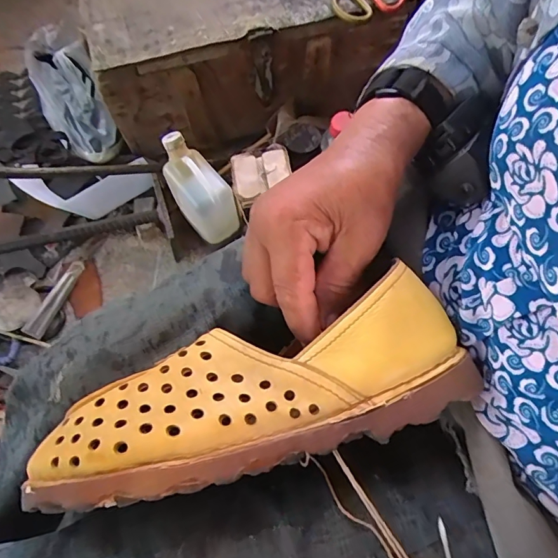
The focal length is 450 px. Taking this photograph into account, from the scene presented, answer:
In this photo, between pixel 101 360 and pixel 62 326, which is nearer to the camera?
pixel 101 360

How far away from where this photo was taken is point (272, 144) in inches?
29.69

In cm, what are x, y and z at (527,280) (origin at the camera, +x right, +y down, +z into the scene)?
(12.2, 0.1, 21.9)

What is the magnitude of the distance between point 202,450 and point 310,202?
0.437 ft

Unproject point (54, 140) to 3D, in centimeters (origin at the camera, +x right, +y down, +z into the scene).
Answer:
(-42.3, -26.1, 84.5)

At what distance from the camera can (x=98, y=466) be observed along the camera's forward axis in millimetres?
204

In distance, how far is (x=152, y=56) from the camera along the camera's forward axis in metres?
0.639

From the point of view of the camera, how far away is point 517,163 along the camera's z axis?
0.208 meters

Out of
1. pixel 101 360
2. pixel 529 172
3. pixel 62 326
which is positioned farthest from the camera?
pixel 62 326

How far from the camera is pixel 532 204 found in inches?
7.96

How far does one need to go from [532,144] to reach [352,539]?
206 millimetres

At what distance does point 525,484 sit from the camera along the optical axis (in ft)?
0.739

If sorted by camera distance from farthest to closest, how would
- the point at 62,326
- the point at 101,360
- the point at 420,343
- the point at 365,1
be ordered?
the point at 62,326 > the point at 365,1 > the point at 101,360 > the point at 420,343

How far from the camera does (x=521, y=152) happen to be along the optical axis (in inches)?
8.08

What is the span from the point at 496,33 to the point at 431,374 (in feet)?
0.715

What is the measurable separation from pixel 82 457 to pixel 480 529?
0.653 ft

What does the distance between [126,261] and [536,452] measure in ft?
2.297

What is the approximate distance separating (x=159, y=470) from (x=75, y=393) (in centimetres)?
9.0

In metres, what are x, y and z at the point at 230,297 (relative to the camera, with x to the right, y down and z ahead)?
(-0.031, 0.012, 0.281)

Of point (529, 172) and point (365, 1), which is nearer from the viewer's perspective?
point (529, 172)

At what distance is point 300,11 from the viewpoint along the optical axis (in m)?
0.661

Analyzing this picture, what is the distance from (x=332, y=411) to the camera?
220mm
